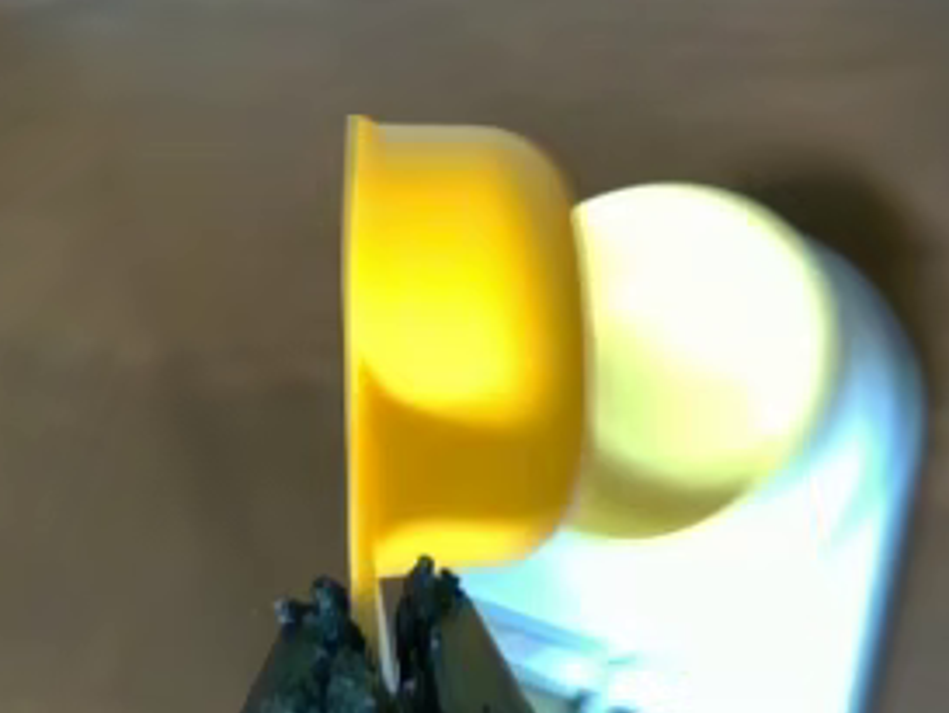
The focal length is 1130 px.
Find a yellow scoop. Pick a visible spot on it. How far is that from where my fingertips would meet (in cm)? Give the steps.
Where the fingertips would meet: at (345, 704), depth ~ 9.5 cm
Yellow scoop: at (464, 273), depth ~ 10.7 cm
Forward = object depth - fingertip depth = 10.7 - 9.5 = 1.2 cm
Right of the fingertips ~ 1.1 cm
Down from the fingertips ~ -3.6 cm
Straight-line distance = sqrt(forward**2 + right**2 + down**2) = sqrt(1.2**2 + 1.1**2 + (-3.6)**2) = 4.0 cm
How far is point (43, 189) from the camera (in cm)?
70.3
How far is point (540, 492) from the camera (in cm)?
10.6
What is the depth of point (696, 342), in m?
0.384
